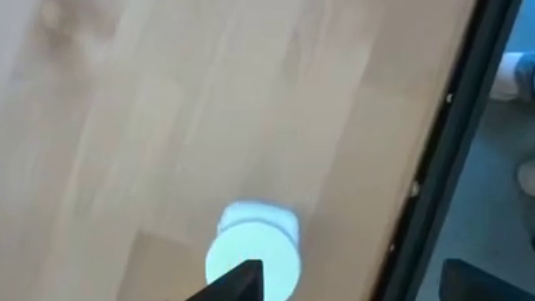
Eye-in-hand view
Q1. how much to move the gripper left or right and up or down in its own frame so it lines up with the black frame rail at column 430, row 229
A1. right 0.064m, then down 0.052m

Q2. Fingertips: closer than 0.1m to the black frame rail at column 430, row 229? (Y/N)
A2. N

